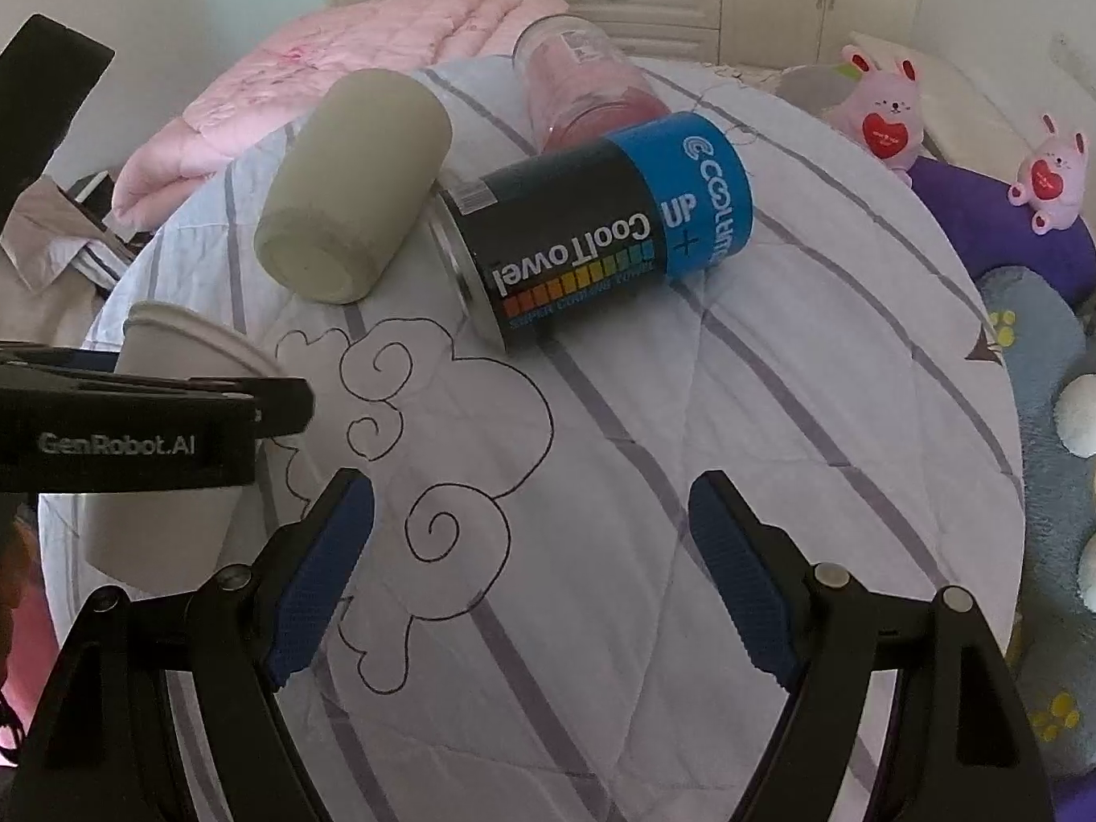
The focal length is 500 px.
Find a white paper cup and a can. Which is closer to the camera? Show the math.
White paper cup: at (160, 543), depth ≈ 11.8 cm
Can: at (535, 238), depth ≈ 15.1 cm
Depths: 11.8 < 15.1
Closer to the camera: white paper cup
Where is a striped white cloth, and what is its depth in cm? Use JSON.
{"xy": [531, 667], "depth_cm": 12.0}
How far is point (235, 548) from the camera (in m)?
0.15
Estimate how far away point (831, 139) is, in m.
0.25
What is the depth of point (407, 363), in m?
0.19
